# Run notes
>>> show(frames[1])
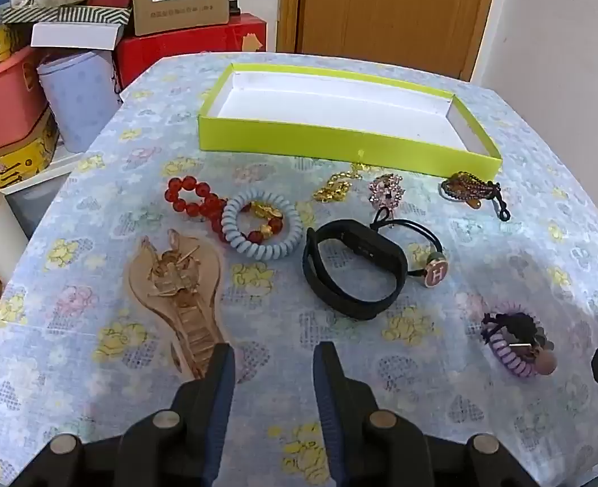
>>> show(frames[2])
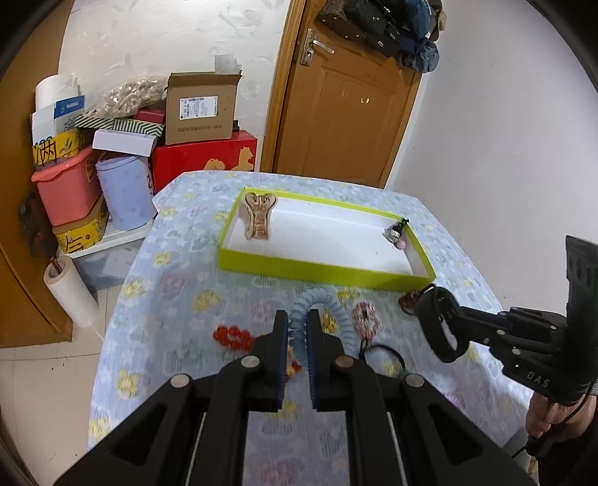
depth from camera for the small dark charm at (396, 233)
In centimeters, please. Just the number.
35.1
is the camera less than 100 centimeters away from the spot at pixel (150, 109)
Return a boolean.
True
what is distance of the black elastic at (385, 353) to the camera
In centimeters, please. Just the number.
20.8
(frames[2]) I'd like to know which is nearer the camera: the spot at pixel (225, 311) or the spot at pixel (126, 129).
spot at pixel (225, 311)
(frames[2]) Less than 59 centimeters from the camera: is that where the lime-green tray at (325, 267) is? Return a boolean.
True
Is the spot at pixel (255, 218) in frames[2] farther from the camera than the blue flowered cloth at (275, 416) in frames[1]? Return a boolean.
True
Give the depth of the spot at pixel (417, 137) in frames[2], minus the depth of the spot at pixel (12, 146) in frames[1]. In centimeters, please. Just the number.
61.3
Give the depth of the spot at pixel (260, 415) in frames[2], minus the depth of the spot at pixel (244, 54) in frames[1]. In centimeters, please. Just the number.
-34.4
